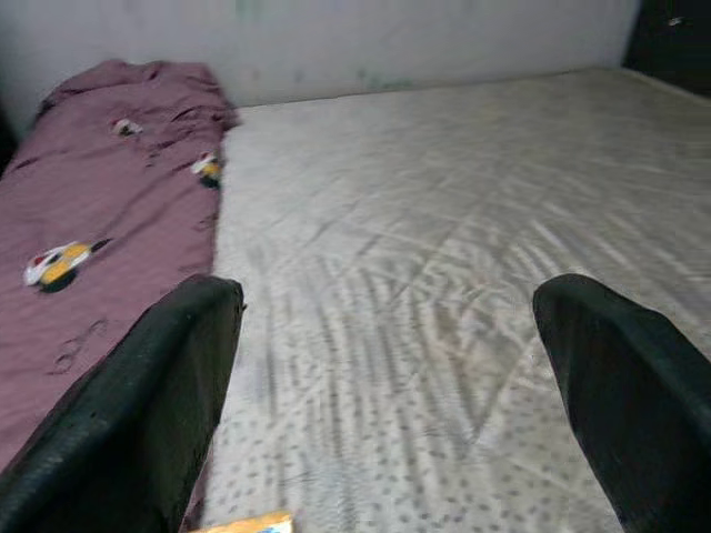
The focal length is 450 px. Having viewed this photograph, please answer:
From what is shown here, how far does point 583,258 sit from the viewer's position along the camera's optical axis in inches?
26.98

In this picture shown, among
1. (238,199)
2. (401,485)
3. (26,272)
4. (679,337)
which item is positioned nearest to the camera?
(679,337)

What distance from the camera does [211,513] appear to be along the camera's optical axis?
0.413 m

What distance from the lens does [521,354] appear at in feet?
1.784

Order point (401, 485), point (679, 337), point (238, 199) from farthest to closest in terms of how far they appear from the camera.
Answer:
point (238, 199)
point (401, 485)
point (679, 337)

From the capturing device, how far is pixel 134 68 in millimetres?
1147

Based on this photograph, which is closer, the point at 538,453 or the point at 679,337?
the point at 679,337

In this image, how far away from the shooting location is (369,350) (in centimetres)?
56.0

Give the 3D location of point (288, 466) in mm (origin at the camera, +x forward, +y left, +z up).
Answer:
(446, 66, -201)

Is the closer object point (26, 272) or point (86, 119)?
point (26, 272)

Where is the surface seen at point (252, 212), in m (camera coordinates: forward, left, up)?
(0.827, 0.188, 0.091)

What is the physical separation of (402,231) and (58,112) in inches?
34.48

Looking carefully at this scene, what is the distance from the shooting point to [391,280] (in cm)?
66.4

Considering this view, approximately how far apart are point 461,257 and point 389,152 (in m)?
0.391

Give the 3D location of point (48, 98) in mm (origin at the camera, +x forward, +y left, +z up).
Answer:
(1120, 760, 407)

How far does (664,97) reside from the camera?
3.940 feet

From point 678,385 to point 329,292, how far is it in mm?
591

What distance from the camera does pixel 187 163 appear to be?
92.7 centimetres

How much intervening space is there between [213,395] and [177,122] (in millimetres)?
1095

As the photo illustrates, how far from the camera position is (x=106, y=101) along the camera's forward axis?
1.070 m

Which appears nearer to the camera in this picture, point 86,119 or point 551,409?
point 551,409

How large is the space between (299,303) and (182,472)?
0.561 meters

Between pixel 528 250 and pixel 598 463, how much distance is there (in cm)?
66.6
